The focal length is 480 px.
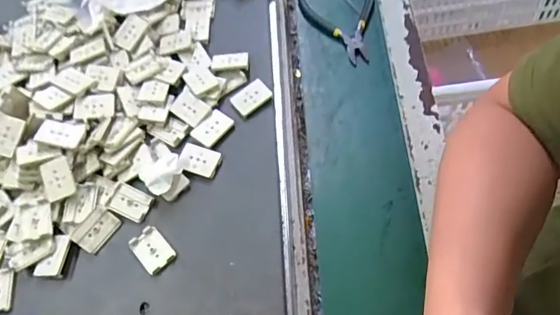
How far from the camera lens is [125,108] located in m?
0.495

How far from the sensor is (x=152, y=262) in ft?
1.400

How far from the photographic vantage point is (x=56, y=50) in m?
0.533

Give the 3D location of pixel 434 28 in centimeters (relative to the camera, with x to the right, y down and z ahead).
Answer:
(34.7, -29.0, 106.9)

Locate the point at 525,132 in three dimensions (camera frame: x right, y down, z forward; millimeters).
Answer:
(171, -17, 323)

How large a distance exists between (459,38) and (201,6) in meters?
0.713

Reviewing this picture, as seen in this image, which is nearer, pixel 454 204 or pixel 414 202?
pixel 454 204

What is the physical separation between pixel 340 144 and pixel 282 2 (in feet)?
0.697

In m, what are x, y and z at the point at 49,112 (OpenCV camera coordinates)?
(-0.215, -0.042, 0.477)

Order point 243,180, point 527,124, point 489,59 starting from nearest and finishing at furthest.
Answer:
1. point 527,124
2. point 243,180
3. point 489,59

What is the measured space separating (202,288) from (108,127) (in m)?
0.186

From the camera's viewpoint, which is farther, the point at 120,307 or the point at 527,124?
the point at 120,307

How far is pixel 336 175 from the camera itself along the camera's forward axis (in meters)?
0.484

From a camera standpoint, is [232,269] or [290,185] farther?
[290,185]

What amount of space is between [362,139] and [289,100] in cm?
9.6

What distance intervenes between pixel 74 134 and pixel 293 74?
0.237 m

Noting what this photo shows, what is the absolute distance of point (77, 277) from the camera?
1.420ft

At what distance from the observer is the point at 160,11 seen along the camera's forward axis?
55.6 cm

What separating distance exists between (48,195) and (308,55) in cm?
30.4

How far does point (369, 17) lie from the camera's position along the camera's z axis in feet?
1.846

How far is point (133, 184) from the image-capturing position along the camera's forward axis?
0.461 metres

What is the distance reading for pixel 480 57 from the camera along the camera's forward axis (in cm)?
109.7

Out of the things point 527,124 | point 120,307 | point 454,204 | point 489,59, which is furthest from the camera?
point 489,59
